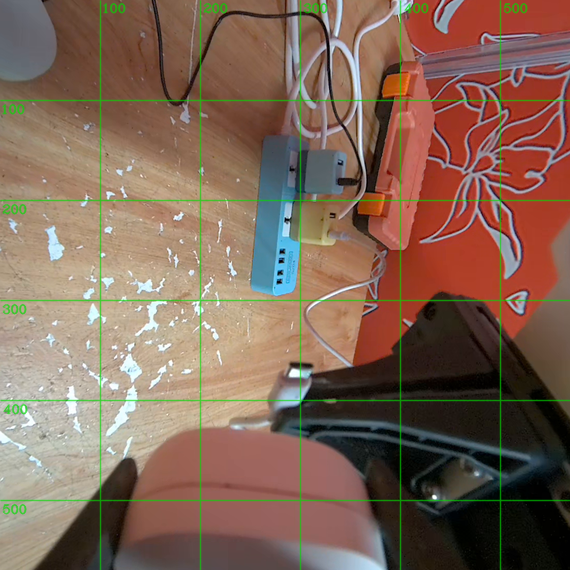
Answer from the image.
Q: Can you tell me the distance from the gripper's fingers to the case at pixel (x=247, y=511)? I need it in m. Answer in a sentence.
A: The Euclidean distance from the gripper fingertips to the case at pixel (x=247, y=511) is 0.030 m.
